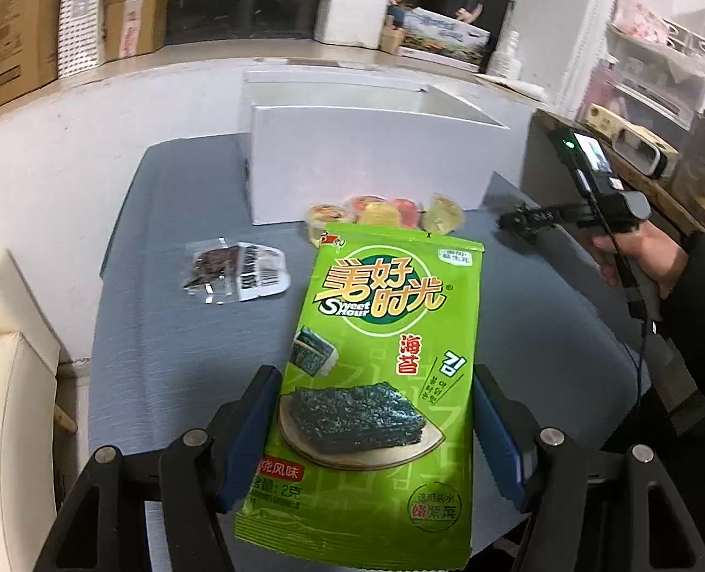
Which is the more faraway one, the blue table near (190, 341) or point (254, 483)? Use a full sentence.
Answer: Depth comparison of the blue table near (190, 341) and point (254, 483): the farther is the blue table near (190, 341).
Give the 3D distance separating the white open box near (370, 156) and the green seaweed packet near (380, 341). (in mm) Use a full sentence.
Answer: The white open box near (370, 156) and the green seaweed packet near (380, 341) are 239 mm apart.
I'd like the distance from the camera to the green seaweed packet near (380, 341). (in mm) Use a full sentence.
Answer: The green seaweed packet near (380, 341) sits 110 mm from the camera.
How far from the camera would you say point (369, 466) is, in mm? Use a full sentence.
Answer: From where the picture was taken, point (369, 466) is about 86 mm away.
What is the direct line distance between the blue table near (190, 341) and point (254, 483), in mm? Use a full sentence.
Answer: As the crow flies, the blue table near (190, 341) to point (254, 483) is 157 mm.
